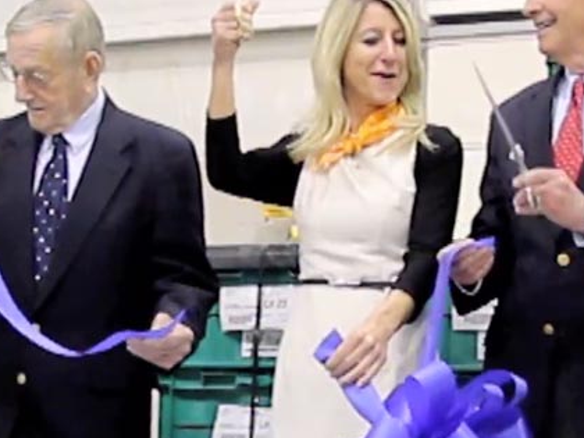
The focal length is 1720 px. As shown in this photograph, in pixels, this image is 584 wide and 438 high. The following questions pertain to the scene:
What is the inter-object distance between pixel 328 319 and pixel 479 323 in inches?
33.2

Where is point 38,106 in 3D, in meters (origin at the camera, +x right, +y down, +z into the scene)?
(-0.48, -0.21, 3.29)

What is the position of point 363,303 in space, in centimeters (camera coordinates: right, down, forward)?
(13, 15, 312)

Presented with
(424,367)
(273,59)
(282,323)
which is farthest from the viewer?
(273,59)

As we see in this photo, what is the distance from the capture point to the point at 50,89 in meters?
3.25

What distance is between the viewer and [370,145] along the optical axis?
317cm

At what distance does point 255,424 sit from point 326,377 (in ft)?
3.40

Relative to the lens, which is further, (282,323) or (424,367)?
(282,323)

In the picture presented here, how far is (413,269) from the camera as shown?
9.94ft

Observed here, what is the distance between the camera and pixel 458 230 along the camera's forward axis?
5.42m

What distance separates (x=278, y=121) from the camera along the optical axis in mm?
6117

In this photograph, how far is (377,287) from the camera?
313 centimetres

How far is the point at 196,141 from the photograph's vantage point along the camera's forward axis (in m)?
6.28

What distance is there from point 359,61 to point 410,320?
0.49 m

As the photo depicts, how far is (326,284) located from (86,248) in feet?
1.49

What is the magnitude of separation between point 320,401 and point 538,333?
1.52 ft

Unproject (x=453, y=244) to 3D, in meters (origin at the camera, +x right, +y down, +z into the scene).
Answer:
(0.29, 0.04, 3.07)

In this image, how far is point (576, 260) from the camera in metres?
2.90

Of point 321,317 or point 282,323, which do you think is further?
point 282,323

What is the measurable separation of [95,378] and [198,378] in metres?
1.10

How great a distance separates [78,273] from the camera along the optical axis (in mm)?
3228

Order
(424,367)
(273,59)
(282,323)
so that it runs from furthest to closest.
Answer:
1. (273,59)
2. (282,323)
3. (424,367)
